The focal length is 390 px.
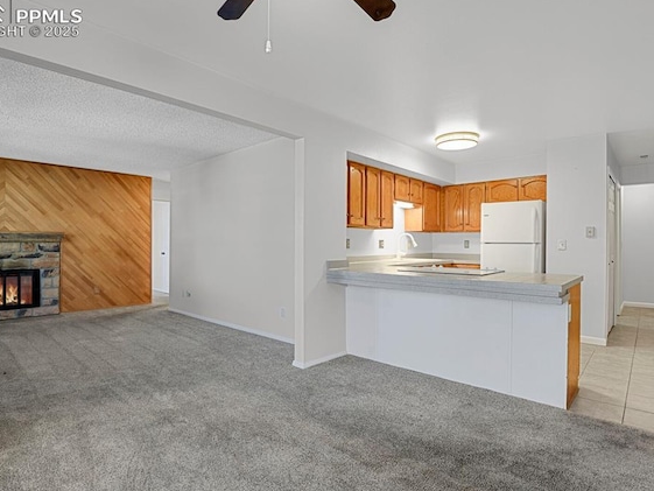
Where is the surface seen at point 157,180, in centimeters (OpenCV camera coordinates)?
(-354, -136, 792)

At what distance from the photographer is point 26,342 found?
445cm

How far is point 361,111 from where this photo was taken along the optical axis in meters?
3.83

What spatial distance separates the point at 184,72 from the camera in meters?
2.73

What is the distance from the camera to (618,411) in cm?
290

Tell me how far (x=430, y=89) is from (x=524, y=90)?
0.80 meters

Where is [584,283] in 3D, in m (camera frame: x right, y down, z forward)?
(3.05, 0.46, 4.74)

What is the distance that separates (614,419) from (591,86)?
8.44 ft

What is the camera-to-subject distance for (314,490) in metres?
1.87

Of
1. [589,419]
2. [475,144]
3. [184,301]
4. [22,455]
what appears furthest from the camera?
[184,301]

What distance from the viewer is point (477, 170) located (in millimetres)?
6164

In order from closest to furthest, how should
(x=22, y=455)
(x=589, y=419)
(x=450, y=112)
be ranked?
(x=22, y=455)
(x=589, y=419)
(x=450, y=112)

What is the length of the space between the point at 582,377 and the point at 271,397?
2797mm

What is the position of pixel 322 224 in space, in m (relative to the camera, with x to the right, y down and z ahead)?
(-0.05, -0.21, 3.88)

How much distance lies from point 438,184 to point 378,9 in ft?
16.8

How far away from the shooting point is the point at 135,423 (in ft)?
8.19

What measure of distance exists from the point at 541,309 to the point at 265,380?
2284mm

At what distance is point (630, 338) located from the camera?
5045mm

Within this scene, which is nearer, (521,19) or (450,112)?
(521,19)

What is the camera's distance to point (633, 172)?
6.62 metres

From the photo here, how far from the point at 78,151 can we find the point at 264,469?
5.28 meters

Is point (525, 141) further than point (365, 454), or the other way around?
point (525, 141)

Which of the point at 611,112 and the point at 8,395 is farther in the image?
the point at 611,112
